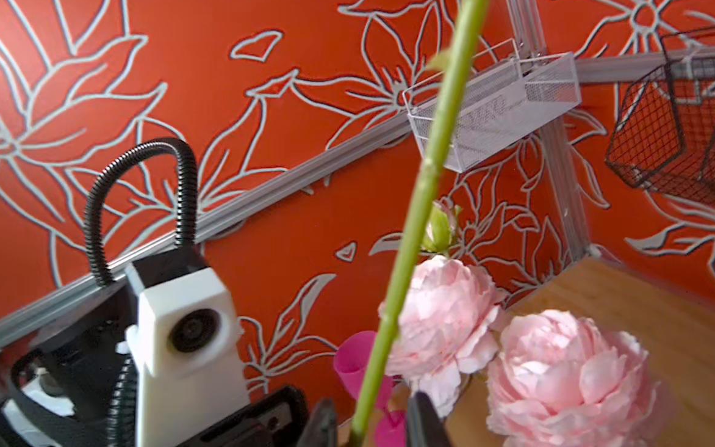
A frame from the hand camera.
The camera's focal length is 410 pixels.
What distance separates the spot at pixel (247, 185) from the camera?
672 millimeters
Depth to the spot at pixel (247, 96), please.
635 millimeters
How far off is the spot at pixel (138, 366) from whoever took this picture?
193 millimeters
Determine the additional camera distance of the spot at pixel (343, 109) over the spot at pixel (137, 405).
488 millimeters
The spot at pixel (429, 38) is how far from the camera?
704 millimeters
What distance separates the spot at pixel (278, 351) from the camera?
769 millimeters
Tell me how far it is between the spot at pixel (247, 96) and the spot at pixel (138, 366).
511 millimeters
